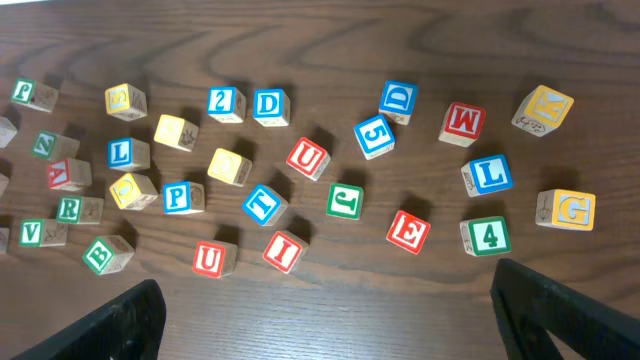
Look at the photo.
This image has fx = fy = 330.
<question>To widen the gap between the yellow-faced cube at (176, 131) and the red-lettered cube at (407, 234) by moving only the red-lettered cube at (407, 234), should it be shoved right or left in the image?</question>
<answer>right</answer>
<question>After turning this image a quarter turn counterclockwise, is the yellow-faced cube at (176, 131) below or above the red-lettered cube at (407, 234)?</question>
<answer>below</answer>
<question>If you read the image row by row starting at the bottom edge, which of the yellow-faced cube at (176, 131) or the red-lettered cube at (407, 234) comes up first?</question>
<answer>the red-lettered cube</answer>
